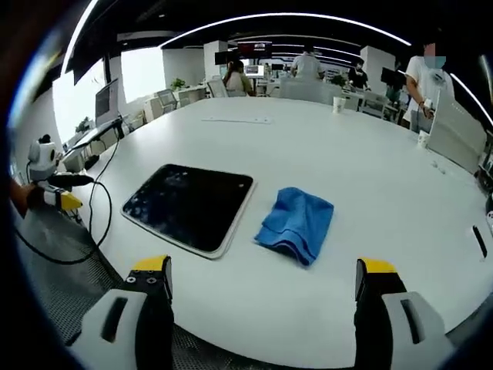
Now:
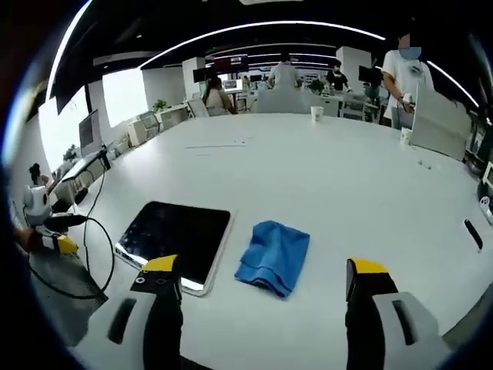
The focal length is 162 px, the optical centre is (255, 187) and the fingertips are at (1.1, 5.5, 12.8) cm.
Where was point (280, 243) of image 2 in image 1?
[305, 211]
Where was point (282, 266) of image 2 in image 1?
[306, 232]
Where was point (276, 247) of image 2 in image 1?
[302, 214]
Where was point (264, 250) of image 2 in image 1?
[288, 216]
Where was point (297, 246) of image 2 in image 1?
[321, 215]
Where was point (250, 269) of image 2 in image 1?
[272, 233]
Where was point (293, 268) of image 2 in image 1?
[316, 237]
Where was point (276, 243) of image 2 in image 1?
[301, 210]
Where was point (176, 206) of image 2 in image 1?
[193, 170]
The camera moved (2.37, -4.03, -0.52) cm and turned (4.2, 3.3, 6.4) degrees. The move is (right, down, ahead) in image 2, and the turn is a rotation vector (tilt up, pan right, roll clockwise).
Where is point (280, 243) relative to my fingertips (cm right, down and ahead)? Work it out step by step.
Match in image 1: (305, 211)
Lens distortion: too large to triangulate
Depth by eye ≈ 21.3 cm
Right of the camera ≈ 3.4 cm
Down from the camera ≈ 7.8 cm
Offset = (right, down, depth) − fingertips = (3.4, 7.8, 21.3) − (1.1, 5.5, 12.8) = (2.3, 2.3, 8.5) cm
Between the fingers? no
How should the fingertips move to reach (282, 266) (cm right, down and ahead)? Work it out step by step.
Match in image 1: (306, 232)
Lens distortion: too large to triangulate
Depth by eye ≈ 19.0 cm
Right of the camera ≈ 3.4 cm
Down from the camera ≈ 10.2 cm
Offset = (right, down, depth) − fingertips = (3.4, 10.2, 19.0) − (1.1, 5.5, 12.8) = (2.3, 4.7, 6.2) cm
Between the fingers? no
